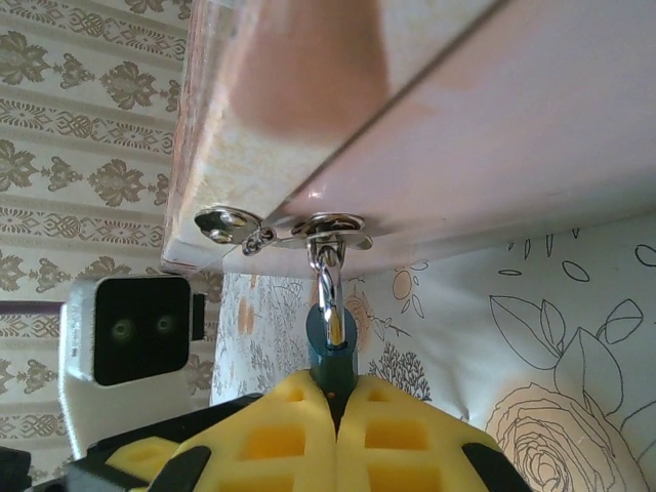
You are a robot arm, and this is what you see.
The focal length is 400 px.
**Question:** Is it the case that the padlock near (329, 345) is closer to the camera than the surface at (126, 452)? Write 1 for yes and 0 for no.
**Answer:** 1

**Question:** The padlock near (329, 345) and the surface at (156, 292): distance in centimetres?
**Answer:** 11.2

**Question:** Compute the norm of the vector from the surface at (30, 164) to the surface at (638, 357). (in centimetres)
**Answer:** 66.7

**Question:** From where this photo was taken, how far away is the surface at (156, 292) in centimetres?
**Answer:** 16.8

**Question:** What's the range from the camera to the surface at (431, 400) in centimetres?
**Answer:** 13.3

**Question:** For this image, determine the depth of the surface at (212, 306). (in centimetres)
**Answer:** 63.3

